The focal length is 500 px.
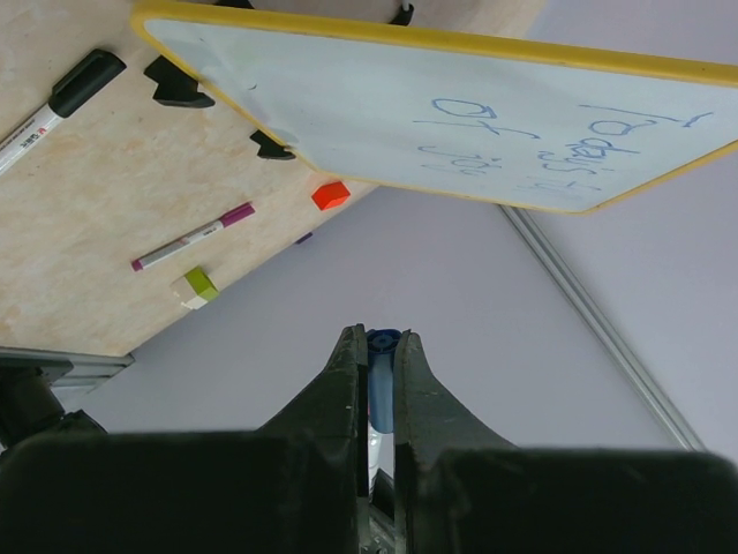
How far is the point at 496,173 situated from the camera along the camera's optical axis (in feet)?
1.25

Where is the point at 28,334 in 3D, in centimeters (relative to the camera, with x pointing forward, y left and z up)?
(49.1, 33.4, -5.6)

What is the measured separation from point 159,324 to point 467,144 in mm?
616

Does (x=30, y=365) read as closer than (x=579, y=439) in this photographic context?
Yes

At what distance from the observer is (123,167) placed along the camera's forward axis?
34.9 cm

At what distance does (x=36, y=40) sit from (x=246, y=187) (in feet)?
0.98

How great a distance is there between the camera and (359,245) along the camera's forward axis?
93.5 centimetres

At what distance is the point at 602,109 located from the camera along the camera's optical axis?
8.43 inches

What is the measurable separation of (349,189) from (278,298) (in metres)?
0.25

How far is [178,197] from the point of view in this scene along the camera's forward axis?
1.446 ft

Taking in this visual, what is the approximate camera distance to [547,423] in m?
0.91

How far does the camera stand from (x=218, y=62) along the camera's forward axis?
0.812ft

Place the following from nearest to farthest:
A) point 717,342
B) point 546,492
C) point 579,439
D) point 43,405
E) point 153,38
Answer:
1. point 546,492
2. point 153,38
3. point 43,405
4. point 717,342
5. point 579,439

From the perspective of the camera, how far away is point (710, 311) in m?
0.80

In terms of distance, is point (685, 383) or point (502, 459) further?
point (685, 383)

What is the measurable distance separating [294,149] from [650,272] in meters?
0.69

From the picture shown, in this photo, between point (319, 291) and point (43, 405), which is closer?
point (43, 405)

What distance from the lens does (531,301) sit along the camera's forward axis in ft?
3.11

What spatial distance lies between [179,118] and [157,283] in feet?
1.02

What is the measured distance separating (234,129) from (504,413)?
0.72 m

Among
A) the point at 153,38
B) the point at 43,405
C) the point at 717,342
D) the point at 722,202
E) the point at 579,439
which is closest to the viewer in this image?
the point at 153,38

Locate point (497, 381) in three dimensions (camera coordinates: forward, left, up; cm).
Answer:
(91.6, -23.8, -19.3)

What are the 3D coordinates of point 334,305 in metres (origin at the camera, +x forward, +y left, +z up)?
(0.912, 0.061, -0.051)
